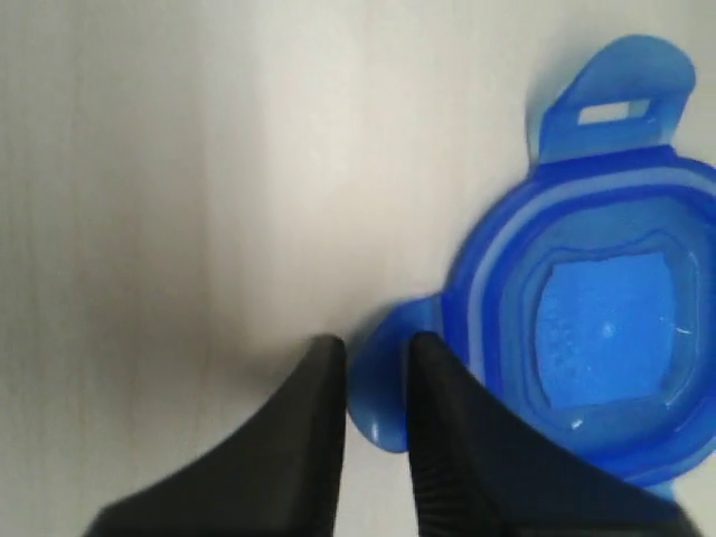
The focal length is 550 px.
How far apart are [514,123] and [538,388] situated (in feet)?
0.199

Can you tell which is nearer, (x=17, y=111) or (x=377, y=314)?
(x=17, y=111)

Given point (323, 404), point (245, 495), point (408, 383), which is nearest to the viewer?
point (245, 495)

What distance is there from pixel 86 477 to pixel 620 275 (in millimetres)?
123

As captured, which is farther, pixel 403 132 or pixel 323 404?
pixel 403 132

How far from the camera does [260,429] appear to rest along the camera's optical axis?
0.077m

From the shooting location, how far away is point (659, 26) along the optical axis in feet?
0.399

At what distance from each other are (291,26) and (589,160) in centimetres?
6.8

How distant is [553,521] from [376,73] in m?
0.085

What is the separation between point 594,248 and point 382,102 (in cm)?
5.8

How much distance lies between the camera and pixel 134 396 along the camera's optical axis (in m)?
0.111

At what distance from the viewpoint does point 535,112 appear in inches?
4.58

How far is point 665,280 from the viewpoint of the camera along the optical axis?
0.429 ft

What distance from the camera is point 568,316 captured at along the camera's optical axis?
0.126 m

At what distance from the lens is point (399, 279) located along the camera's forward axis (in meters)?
0.117

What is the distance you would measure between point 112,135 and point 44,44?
0.72 inches

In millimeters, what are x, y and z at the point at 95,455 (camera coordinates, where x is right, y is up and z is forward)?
(-52, -42, 112)

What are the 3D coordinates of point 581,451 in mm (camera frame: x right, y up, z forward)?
(54, -49, 134)

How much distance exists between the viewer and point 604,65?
4.63 inches

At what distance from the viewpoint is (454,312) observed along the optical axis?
0.393 feet

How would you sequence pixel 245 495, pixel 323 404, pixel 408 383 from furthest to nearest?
pixel 408 383 > pixel 323 404 > pixel 245 495

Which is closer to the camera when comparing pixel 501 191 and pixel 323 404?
pixel 323 404

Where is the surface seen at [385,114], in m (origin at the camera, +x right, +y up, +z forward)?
(0.006, 0.027, 0.111)
